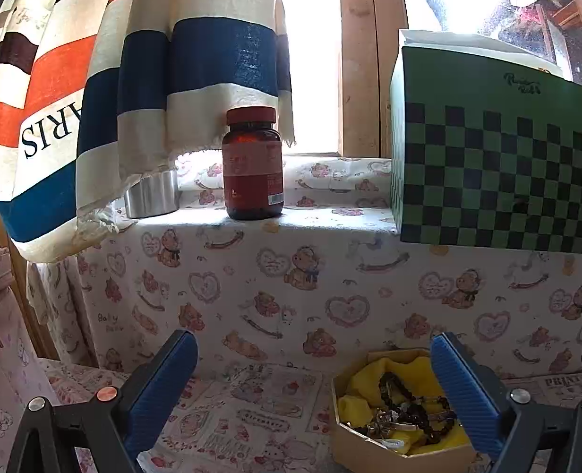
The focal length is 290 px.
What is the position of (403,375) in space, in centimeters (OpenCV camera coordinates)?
(9.3, 11.7, 21.0)

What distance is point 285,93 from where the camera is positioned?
0.27m

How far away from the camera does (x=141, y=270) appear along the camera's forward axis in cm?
28.4

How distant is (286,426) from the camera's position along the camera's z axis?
19.4 cm

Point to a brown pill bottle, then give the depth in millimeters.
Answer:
(254, 167), 246 millimeters

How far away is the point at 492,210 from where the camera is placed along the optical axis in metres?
0.16

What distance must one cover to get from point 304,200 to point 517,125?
0.766 feet

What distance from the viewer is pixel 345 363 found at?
24.4 centimetres

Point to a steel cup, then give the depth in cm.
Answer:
[153,195], 31.4 cm

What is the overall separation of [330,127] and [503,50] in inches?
9.83

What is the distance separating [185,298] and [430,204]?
0.773 feet

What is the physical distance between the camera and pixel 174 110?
205mm

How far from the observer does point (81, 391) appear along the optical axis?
8.15 inches

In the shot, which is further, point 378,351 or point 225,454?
point 378,351

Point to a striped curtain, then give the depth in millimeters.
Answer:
(148, 77), 176 millimeters

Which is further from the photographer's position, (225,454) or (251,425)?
(251,425)

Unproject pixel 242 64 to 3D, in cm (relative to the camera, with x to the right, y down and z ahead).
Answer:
(-4.4, -14.9, 21.7)

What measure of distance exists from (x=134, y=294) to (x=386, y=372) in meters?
0.28

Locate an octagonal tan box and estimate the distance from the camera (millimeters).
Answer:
(398,464), 115 millimeters

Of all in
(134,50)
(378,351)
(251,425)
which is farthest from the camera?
(378,351)

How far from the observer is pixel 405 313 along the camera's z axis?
0.22 meters
